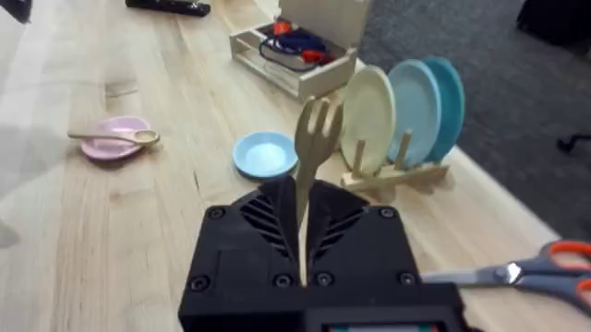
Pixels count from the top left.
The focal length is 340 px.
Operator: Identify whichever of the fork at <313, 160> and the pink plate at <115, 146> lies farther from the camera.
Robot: The more distant is the pink plate.
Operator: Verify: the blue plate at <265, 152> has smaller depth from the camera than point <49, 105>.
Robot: Yes.
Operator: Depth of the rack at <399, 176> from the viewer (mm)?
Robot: Its depth is about 373 mm.
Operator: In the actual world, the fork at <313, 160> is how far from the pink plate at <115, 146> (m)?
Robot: I get 0.317 m.
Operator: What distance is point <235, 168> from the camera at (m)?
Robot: Close to 0.395 m.
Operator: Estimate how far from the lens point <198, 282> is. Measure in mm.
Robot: 109 mm, roughly.
